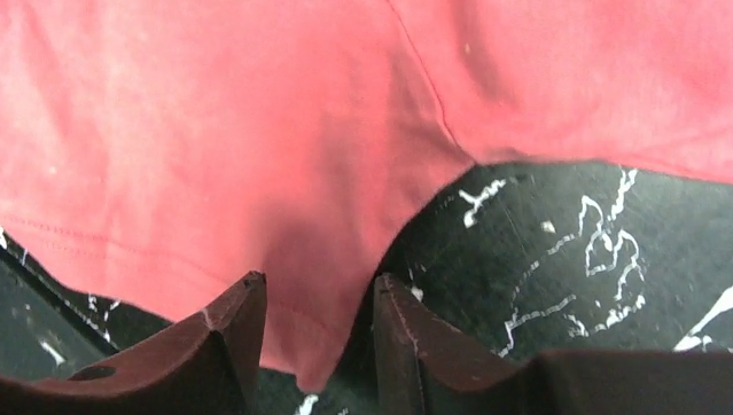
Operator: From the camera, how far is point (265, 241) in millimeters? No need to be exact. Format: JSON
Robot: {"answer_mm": 156}
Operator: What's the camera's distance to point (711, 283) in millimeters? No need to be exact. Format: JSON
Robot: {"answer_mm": 130}
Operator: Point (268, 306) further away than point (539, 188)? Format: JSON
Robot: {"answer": true}
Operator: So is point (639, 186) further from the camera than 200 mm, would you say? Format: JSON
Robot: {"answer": false}
